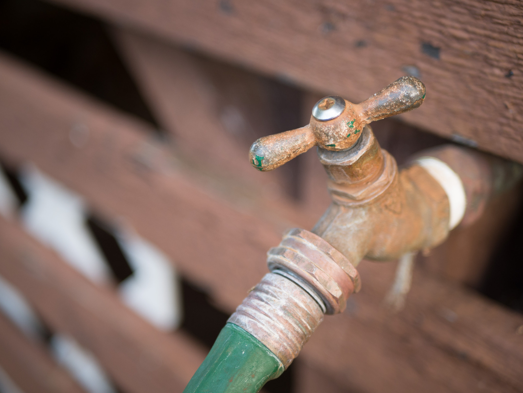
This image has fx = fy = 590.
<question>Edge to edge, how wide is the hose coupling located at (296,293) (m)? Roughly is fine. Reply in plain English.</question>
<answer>Measured across, the hose coupling located at (296,293) comes to 0.03 m.</answer>
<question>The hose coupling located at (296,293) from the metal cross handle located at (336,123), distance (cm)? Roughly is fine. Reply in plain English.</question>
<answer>Taking depth into account, the hose coupling located at (296,293) and the metal cross handle located at (336,123) are 6 cm apart.</answer>
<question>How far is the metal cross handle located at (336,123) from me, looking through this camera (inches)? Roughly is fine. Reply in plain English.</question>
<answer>Looking through the camera, the metal cross handle located at (336,123) is about 8 in away.</answer>
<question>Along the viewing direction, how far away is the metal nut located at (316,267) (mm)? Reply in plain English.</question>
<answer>The metal nut located at (316,267) sits 211 mm from the camera.</answer>
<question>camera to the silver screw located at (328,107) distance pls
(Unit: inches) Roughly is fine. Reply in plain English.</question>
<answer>The camera sees the silver screw located at (328,107) at a depth of 8 in.</answer>
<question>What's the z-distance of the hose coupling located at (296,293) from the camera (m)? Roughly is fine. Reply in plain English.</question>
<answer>Along the camera's viewing axis, the hose coupling located at (296,293) is 0.21 m out.</answer>
